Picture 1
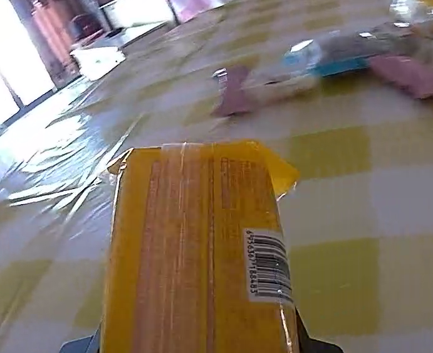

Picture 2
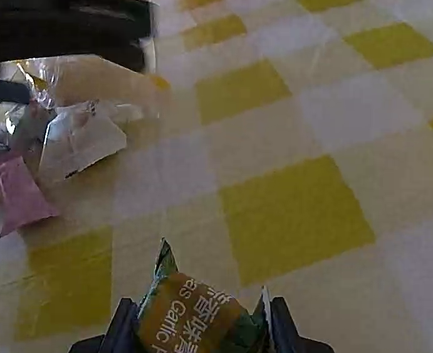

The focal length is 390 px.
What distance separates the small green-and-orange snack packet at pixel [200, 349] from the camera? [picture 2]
9.6 cm
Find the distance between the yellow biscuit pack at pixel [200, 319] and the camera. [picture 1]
8.4 cm
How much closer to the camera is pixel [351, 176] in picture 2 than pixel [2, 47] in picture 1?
424.6 cm
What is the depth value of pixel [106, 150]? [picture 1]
39.8 cm
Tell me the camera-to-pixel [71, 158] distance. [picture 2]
21.4 cm
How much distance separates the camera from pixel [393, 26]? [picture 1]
32.7 cm
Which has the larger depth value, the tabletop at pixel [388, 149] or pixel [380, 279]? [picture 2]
the tabletop at pixel [388, 149]
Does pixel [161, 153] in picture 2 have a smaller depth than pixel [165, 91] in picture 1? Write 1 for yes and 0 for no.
1
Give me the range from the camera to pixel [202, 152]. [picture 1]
12.0 cm
